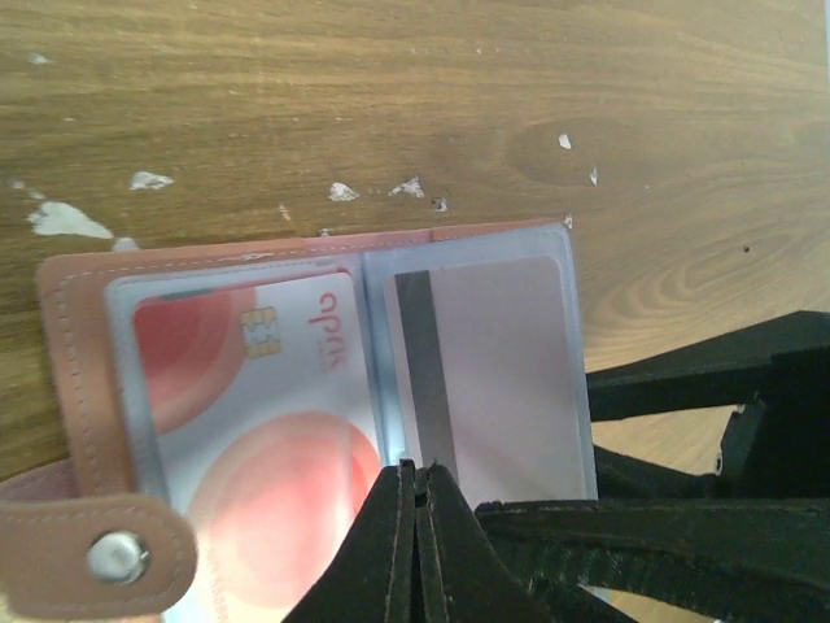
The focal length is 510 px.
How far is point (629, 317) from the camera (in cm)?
23.1
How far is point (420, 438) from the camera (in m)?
0.135
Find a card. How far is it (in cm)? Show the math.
Pixel: (261, 414)
Opposite edges: (138, 471), (376, 436)
Size in the image = sqrt((376 - 138)**2 + (471 - 436)**2) = 241 px
Actual size ~ 5.9 cm
Depth = focal length * actual size / size in the image = 510 * 5.9 / 241 = 12.5 cm
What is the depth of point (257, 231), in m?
0.130
